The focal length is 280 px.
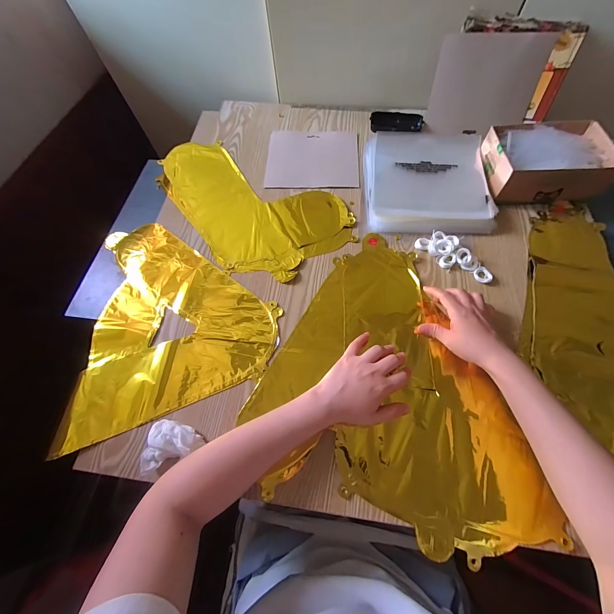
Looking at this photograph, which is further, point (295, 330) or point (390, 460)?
point (295, 330)

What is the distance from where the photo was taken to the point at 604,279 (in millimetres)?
453

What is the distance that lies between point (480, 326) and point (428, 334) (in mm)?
70

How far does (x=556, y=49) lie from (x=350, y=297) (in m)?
0.60

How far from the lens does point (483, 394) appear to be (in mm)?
392

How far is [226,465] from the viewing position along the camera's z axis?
1.038ft

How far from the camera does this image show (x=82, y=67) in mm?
843

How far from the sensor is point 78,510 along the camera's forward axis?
843mm

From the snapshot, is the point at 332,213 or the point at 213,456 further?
the point at 332,213

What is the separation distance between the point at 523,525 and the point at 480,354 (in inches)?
7.80

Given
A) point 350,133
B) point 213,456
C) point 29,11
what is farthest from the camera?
point 29,11

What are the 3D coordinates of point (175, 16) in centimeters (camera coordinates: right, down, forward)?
(-37.7, -83.2, 80.4)

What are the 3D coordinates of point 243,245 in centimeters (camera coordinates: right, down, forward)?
(-11.7, -11.3, 51.9)

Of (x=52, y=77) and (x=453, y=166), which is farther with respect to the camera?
(x=52, y=77)

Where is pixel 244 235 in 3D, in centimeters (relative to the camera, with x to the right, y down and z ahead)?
(-11.7, -13.4, 52.8)

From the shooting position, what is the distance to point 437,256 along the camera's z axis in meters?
0.48

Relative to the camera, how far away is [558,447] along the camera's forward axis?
0.968ft

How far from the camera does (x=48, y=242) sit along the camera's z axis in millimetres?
766

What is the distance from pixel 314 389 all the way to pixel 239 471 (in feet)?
0.42

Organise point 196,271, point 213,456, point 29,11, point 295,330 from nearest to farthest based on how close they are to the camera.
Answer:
point 213,456, point 295,330, point 196,271, point 29,11

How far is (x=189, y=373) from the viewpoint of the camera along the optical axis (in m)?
0.42

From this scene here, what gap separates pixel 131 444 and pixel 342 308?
356 millimetres

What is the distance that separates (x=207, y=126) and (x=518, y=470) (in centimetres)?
87.0
